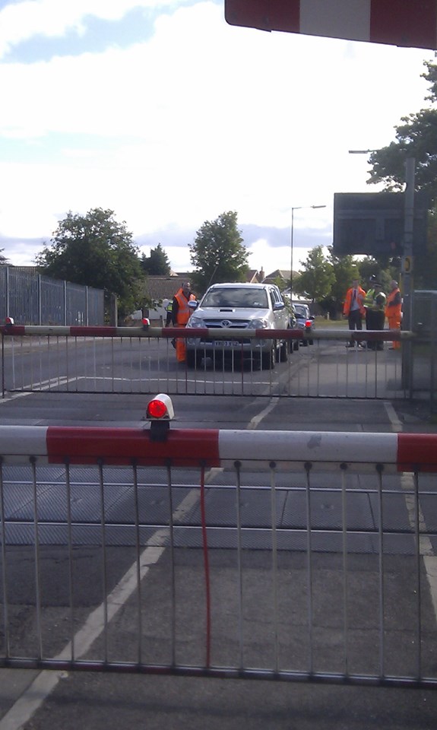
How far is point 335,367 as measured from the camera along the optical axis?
12477 millimetres

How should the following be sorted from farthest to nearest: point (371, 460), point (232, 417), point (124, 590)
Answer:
point (232, 417) > point (124, 590) > point (371, 460)

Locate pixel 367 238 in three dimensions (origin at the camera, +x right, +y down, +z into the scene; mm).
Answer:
(2754, -2339, 17656)

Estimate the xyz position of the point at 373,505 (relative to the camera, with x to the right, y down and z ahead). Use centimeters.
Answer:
(115, 104, 710)

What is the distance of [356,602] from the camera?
4.88 meters

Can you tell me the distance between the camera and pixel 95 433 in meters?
3.84

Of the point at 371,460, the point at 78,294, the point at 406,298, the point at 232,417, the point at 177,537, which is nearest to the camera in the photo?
the point at 371,460

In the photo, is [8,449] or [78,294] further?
[78,294]

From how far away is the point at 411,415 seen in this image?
1175cm

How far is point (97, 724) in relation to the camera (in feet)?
11.9

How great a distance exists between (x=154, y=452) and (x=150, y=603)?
1372 mm

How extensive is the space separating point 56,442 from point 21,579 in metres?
1.71

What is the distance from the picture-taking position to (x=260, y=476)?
7695 millimetres

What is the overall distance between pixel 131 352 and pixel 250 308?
6754mm

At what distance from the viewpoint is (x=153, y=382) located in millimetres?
12625

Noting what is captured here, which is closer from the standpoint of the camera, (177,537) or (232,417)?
(177,537)

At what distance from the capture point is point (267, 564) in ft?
18.1

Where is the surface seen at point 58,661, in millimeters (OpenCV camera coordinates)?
(-660, 1227, 3947)

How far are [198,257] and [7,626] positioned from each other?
4502 cm

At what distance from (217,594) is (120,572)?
0.65m

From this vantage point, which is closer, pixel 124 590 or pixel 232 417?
pixel 124 590

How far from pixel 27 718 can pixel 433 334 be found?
8.74 metres

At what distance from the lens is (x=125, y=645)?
431 centimetres
